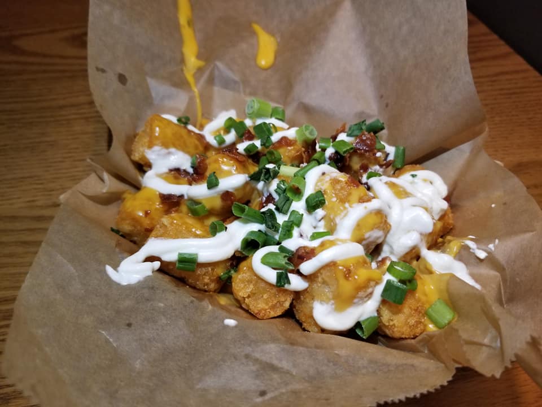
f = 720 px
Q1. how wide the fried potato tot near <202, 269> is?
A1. I'd estimate 2.0 centimetres.

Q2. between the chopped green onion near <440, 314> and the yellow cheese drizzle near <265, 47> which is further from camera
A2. It's the yellow cheese drizzle.

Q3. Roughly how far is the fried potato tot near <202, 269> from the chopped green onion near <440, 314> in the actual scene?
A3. Best guess: 8.2 centimetres.

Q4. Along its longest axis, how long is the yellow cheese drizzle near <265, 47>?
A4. Roughly 2.1 centimetres at its longest.

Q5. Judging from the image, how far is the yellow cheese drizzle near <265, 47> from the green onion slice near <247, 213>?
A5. That's roughly 9.5 centimetres.

